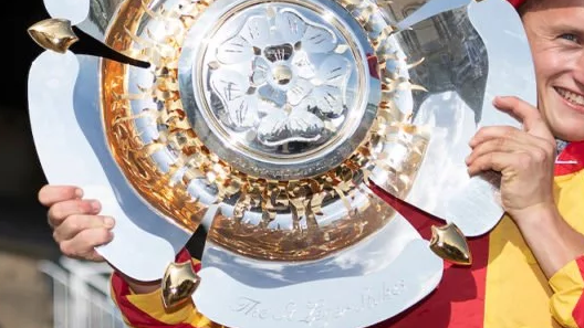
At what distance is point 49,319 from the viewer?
15.2m

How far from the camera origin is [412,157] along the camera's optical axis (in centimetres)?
250

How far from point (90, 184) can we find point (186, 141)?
0.64ft

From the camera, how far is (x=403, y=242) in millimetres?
2450

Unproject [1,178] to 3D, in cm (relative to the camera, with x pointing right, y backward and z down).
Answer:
(-484, -2478, 24)

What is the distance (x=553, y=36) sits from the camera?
2.54 metres

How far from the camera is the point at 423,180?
8.13 feet

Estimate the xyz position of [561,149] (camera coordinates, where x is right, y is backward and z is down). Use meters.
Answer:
(0.47, -2.60, -0.03)

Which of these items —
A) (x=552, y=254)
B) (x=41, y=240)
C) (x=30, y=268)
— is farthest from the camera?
(x=41, y=240)

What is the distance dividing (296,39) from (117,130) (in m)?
0.33

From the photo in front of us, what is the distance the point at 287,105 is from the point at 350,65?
0.13 m

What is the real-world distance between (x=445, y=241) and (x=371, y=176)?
0.21 m

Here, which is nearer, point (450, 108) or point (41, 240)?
point (450, 108)

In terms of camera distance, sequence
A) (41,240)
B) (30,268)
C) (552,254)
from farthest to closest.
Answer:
(41,240) → (30,268) → (552,254)

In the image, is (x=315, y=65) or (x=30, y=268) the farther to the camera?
(x=30, y=268)

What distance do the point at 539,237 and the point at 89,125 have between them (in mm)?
742

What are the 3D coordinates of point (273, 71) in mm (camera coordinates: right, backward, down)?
(-30, -2456, -154)

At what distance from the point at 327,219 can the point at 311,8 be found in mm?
358

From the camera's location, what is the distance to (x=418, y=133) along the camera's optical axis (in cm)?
250

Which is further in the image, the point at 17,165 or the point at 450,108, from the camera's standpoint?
the point at 17,165

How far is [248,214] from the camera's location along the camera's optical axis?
8.16 ft

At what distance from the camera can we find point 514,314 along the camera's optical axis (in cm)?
243

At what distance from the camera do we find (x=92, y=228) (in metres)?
2.34
